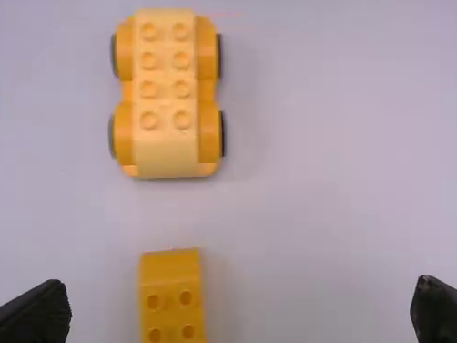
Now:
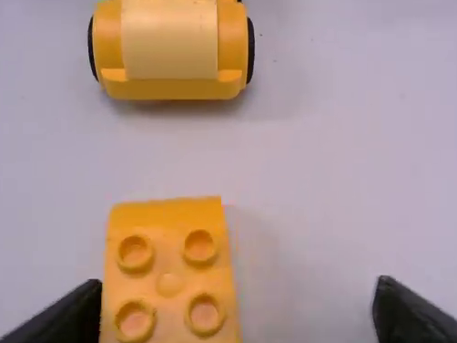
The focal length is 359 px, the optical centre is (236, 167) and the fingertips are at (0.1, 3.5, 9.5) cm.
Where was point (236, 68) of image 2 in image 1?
[210, 162]
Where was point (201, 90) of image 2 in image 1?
[188, 171]
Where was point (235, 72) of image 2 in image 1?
[210, 164]
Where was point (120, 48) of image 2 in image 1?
[133, 154]
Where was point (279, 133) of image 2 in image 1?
[243, 193]
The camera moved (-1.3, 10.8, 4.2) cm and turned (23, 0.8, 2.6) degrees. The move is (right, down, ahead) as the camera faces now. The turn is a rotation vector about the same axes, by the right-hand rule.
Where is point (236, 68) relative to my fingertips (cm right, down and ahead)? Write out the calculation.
Same point in image 1: (210, 162)
Lens distortion: small
Without the rotation = (210, 162) rotated by (-23, -0.8, -2.6) degrees = (206, 315)
Disparity in y = 315 - 68 = 247 px
Pixels from centre = 315 - 167 = 148 px
Depth = (focal length * move down - pixels from centre * move ahead) / disparity = (359 * 10.8 - 148 * 4.2) / 247 = (3877.2 - 621.6) / 247 = 3255.6 / 247 = 13.2 cm
Right of the camera = (x - centre x) * depth / focal length = (236 - 236) * 13.2 / 359 = 0.0 cm
Down from the camera = (y - centre y) * depth / focal length = (68 - 167) * 13.2 / 359 = -3.6 cm
From the fingertips = (right, down, depth) - fingertips = (0.0, -3.6, 13.2) - (0.1, 3.5, 9.5) = (-0.1, -7.1, 3.7) cm
Is that point where the fingertips would close? no
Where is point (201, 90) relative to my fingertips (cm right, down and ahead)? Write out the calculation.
Same point in image 1: (188, 171)
Lens distortion: small
Without the rotation = (188, 171) rotated by (-23, -0.8, -2.6) degrees = (182, 327)
Disparity in y = 327 - 90 = 237 px
Pixels from centre = 327 - 167 = 160 px
Depth = (focal length * move down - pixels from centre * move ahead) / disparity = (359 * 10.8 - 160 * 4.2) / 237 = (3877.2 - 672) / 237 = 3205.2 / 237 = 13.5 cm
Right of the camera = (x - centre x) * depth / focal length = (201 - 236) * 13.5 / 359 = -1.3 cm
Down from the camera = (y - centre y) * depth / focal length = (90 - 167) * 13.5 / 359 = -2.9 cm
From the fingertips = (right, down, depth) - fingertips = (-1.3, -2.9, 13.5) - (0.1, 3.5, 9.5) = (-1.4, -6.4, 4.0) cm
Is that point where the fingertips would close? no
